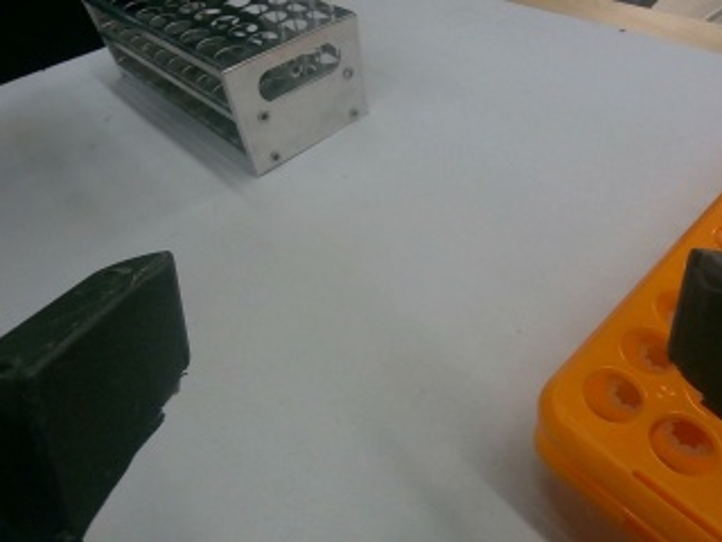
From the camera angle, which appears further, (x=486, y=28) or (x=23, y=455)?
(x=486, y=28)

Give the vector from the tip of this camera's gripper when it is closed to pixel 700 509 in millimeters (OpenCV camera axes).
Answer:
(74, 57, 12)

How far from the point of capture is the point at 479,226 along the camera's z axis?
0.899 ft

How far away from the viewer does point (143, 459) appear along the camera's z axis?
0.695 ft

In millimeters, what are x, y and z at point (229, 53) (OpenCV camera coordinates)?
(-79, -131, 300)

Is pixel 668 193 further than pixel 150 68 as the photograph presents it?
No

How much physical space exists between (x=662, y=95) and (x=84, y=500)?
1.302ft

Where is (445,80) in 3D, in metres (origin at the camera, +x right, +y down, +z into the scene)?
(0.068, -0.153, 0.389)

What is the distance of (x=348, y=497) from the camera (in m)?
0.19

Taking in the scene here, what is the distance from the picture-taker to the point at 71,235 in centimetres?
32.2

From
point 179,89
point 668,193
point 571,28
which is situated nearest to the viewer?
point 668,193

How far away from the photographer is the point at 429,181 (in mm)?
307

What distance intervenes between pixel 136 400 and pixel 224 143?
0.32m

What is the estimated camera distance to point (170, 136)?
0.39 m

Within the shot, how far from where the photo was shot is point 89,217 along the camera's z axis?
33.1 cm

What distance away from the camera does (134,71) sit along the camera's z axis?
1.412 ft

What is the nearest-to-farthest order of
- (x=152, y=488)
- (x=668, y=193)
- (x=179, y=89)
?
(x=152, y=488), (x=668, y=193), (x=179, y=89)

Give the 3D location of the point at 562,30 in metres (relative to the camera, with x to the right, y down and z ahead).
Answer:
(0.178, -0.211, 0.418)

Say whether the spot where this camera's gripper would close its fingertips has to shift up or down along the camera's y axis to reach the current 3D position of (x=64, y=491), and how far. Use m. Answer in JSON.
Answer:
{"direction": "down", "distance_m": 0.020}

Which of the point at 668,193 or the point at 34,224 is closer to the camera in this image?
the point at 668,193

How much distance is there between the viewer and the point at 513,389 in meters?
0.21

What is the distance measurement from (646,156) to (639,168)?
0.01 meters

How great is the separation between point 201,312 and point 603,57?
1.169 feet

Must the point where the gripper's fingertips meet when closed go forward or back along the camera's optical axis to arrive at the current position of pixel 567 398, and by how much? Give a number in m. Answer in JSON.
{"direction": "forward", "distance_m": 0.039}

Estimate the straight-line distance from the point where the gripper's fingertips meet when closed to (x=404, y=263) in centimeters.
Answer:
15.3

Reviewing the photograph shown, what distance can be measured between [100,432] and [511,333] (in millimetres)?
189

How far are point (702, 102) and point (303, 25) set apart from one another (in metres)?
0.28
